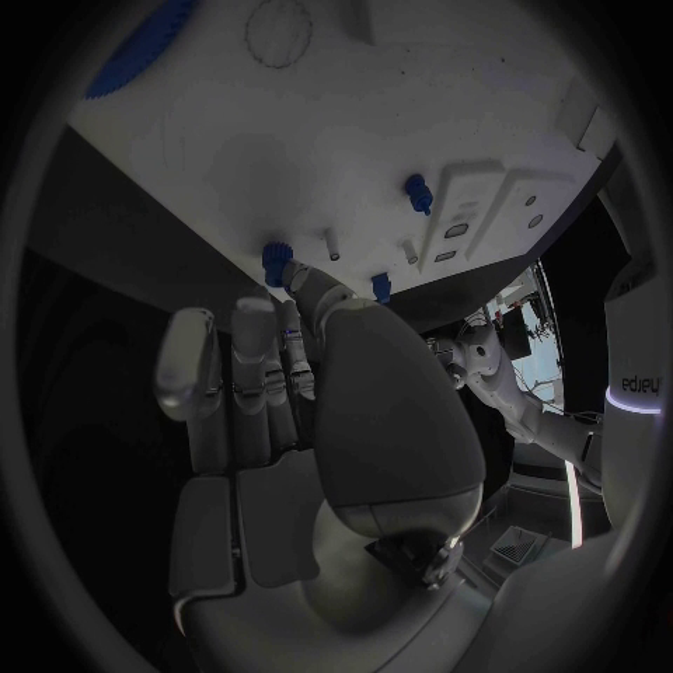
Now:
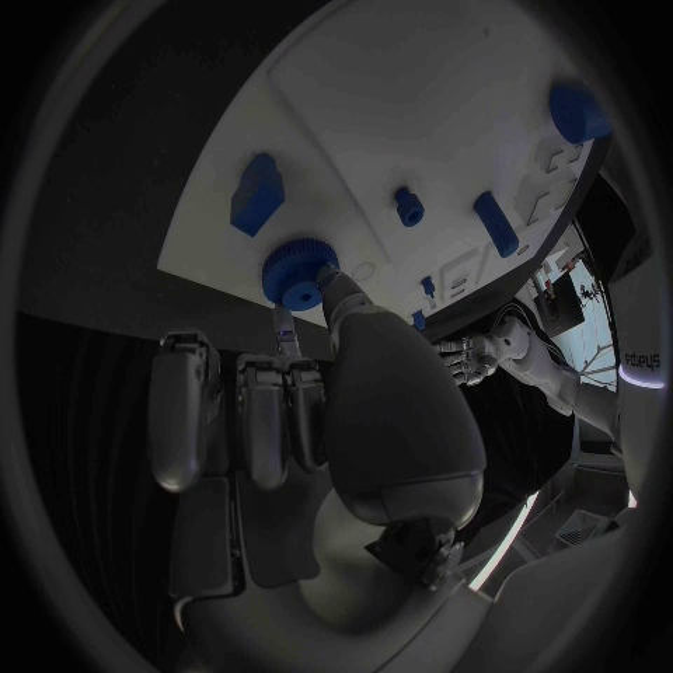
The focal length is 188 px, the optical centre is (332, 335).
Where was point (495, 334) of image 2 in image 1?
[465, 341]
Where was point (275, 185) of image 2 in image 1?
moved
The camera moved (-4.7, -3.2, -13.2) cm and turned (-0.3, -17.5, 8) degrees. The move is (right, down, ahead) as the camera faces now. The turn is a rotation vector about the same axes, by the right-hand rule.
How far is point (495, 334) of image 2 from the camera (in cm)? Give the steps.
In image 1: (465, 341)
Lens distortion: too large to triangulate
Depth by eye ~ 36.9 cm
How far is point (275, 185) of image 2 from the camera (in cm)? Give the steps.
In image 1: it moved, so can't triangulate
Depth by eye ~ 6.2 cm
